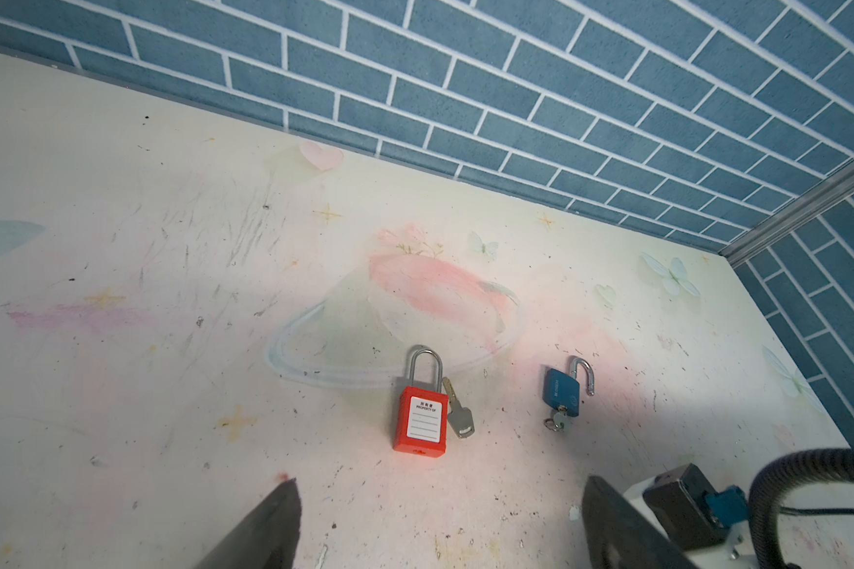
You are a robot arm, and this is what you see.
Measured from the gripper's fingertips, the closer of the red padlock @ x=423, y=405 and the key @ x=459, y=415 is the red padlock.
Relative to the gripper, the blue padlock @ x=560, y=387 is on the right.
